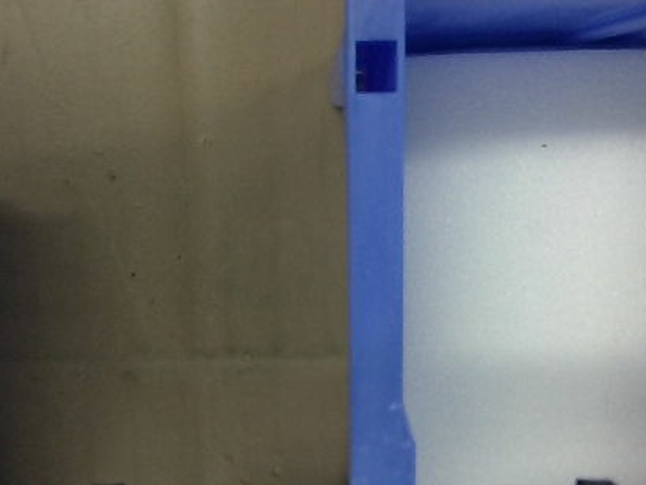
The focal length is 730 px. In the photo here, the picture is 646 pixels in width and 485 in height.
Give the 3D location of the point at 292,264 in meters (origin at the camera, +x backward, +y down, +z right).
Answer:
(-0.289, 0.009, -0.012)

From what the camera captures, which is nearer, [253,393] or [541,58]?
[541,58]

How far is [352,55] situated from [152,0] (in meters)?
0.156

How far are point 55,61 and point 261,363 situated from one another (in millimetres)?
143

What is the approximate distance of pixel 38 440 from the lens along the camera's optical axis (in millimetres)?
302

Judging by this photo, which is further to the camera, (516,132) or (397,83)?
(516,132)

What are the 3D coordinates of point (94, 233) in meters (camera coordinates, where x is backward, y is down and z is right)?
(-0.286, -0.004, -0.091)

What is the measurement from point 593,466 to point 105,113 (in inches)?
9.21

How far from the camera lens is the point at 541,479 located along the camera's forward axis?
0.286m

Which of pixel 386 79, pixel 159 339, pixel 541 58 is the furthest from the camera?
pixel 159 339

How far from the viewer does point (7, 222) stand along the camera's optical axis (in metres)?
0.285

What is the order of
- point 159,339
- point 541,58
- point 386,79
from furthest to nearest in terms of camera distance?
point 159,339 → point 541,58 → point 386,79

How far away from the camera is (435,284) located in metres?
0.273

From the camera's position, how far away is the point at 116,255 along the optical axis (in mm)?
288

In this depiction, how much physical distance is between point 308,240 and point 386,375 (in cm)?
13.7

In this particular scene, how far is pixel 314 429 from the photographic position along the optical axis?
0.302 metres

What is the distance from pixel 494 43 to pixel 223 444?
191 mm

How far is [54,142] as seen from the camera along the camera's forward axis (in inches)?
11.03

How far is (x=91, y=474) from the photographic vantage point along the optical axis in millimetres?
305

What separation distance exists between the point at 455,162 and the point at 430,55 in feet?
0.130

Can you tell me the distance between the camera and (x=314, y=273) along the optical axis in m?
0.290

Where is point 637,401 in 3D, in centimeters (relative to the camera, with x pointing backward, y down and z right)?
(-28.2, 6.1, 12.0)

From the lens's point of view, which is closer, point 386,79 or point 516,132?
point 386,79
